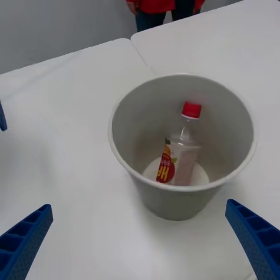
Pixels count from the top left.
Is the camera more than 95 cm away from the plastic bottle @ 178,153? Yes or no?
no
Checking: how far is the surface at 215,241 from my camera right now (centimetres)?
44.4 cm
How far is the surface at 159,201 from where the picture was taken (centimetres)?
35.9 cm
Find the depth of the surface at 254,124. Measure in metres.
0.323 m
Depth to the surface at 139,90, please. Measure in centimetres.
38.8 cm
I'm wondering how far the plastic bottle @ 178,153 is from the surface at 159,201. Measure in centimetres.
8.4 cm
